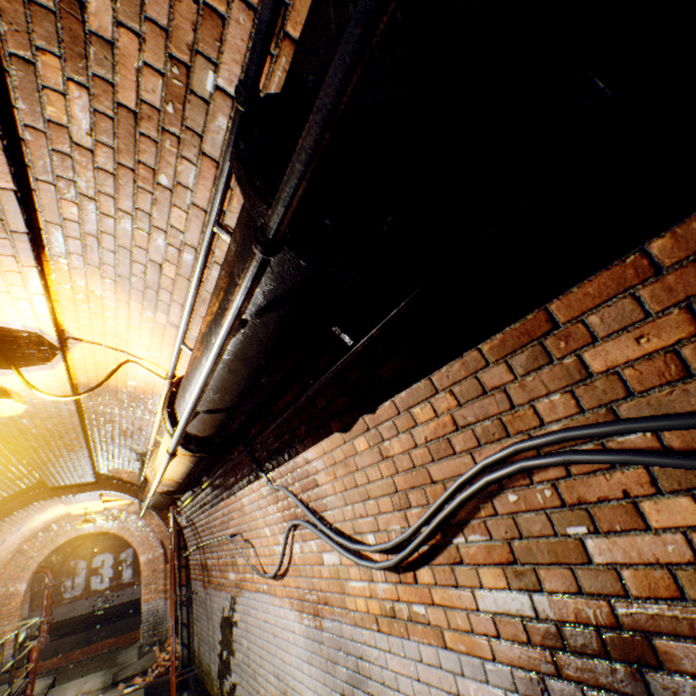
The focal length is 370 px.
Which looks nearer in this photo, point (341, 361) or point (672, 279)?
point (672, 279)

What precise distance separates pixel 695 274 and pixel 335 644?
320 centimetres

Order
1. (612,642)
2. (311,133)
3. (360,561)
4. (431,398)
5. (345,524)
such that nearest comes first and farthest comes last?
(311,133), (612,642), (431,398), (360,561), (345,524)

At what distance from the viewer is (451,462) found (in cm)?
174

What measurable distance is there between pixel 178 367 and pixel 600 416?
10.8 ft

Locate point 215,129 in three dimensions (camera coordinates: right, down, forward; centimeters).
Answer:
(-56, -93, 159)

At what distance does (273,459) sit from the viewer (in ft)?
11.3

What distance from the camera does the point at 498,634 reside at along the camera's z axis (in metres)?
1.59

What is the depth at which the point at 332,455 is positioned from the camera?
2613 mm

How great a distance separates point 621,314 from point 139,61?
1.94 m

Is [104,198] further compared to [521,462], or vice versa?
[104,198]

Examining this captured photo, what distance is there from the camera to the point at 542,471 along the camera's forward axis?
137 cm

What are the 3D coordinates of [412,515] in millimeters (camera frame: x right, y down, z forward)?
(348, 900, 2017)

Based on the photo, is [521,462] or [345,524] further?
[345,524]

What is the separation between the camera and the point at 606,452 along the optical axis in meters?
1.12

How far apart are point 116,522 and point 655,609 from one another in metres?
16.2

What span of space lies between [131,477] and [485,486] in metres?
9.41

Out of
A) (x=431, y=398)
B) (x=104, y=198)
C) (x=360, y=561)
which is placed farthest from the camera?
(x=360, y=561)

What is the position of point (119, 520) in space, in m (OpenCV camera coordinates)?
(-7.95, 6.01, 13.41)

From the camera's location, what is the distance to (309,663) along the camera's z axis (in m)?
3.22

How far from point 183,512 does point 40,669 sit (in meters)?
21.4

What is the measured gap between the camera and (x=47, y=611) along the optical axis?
12.3m

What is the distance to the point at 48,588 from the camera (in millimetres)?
12574
